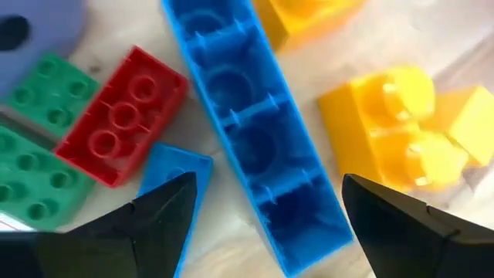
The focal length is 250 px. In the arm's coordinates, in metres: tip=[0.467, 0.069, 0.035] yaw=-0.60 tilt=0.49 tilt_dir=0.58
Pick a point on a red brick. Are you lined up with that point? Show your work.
Red brick: pixel (123, 116)
Where the gripper would land: (271, 182)
Error right in the image ~ -0.068 m
Error up in the image ~ 0.031 m
Image right, in the arm's axes = (cos(yaw), sin(yaw)) = (cos(-0.60), sin(-0.60)) = (0.825, -0.565)
Image up, in the arm's axes = (-sin(yaw), cos(yaw)) = (0.565, 0.825)
Move = error right * image right + error up * image up = -0.068 * (0.825, -0.565) + 0.031 * (0.565, 0.825) = (-0.039, 0.064) m
Target = tip + move = (0.467, 0.069) + (-0.039, 0.064) = (0.428, 0.133) m
Distance to move = sqrt((-0.039)**2 + 0.064**2) = 0.075 m
Lined up (within 0.02 m)? 0.075 >= 0.02, so no
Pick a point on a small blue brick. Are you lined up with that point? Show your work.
Small blue brick: pixel (179, 160)
Where the gripper would land: (271, 182)
Error right in the image ~ -0.041 m
Error up in the image ~ 0.010 m
Image right, in the arm's axes = (cos(yaw), sin(yaw)) = (cos(-0.60), sin(-0.60)) = (0.825, -0.565)
Image up, in the arm's axes = (-sin(yaw), cos(yaw)) = (0.565, 0.825)
Move = error right * image right + error up * image up = -0.041 * (0.825, -0.565) + 0.010 * (0.565, 0.825) = (-0.028, 0.031) m
Target = tip + move = (0.467, 0.069) + (-0.028, 0.031) = (0.439, 0.100) m
Distance to move = sqrt((-0.028)**2 + 0.031**2) = 0.042 m
Lined up (within 0.02 m)? 0.042 >= 0.02, so no
